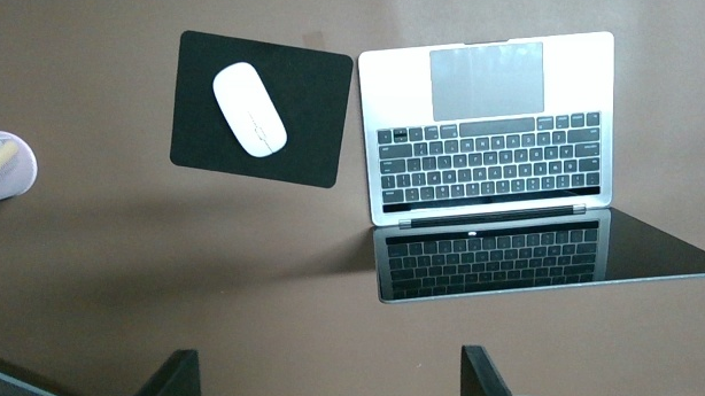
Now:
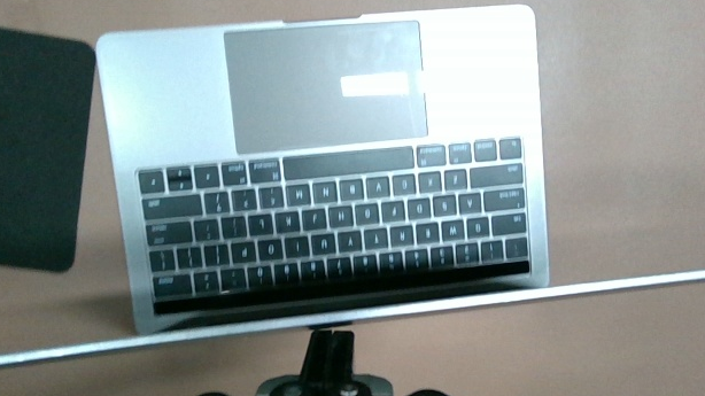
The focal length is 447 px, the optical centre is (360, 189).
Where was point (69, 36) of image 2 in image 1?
[339, 52]
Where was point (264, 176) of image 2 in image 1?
[448, 134]
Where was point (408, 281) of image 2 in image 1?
[527, 196]
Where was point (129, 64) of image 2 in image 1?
[374, 69]
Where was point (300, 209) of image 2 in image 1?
[467, 153]
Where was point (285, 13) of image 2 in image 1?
[463, 39]
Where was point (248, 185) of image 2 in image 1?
[439, 139]
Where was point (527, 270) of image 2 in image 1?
[598, 192]
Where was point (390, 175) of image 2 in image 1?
[520, 134]
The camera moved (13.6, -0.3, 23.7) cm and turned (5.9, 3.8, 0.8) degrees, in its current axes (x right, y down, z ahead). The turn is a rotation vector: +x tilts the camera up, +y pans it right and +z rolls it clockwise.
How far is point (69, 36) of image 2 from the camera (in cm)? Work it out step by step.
Match in image 1: (339, 52)
Lens distortion: small
Without the rotation = (339, 52) rotated by (-5.9, -3.8, -0.8) degrees = (308, 101)
Shift in x = 308 - 69 = 239 px
Pixels from centre = 308 - 360 = -52 px
Depth = (focal length * move right - pixels from centre * move ahead) / shift = (447 * 13.6 - (-52) * 23.7) / 239 = (6079.2 - (-1232.4)) / 239 = 7311.6 / 239 = 30.6 cm
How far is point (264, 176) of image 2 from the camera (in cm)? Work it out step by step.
Match in image 1: (448, 134)
Lens distortion: small
Without the rotation = (448, 134) rotated by (-5.9, -3.8, -0.8) degrees = (417, 180)
Shift in x = 417 - 264 = 153 px
Pixels from centre = 417 - 360 = 57 px
Depth = (focal length * move right - pixels from centre * move ahead) / shift = (447 * 13.6 - 57 * 23.7) / 153 = (6079.2 - 1350.9) / 153 = 4728.3 / 153 = 30.9 cm
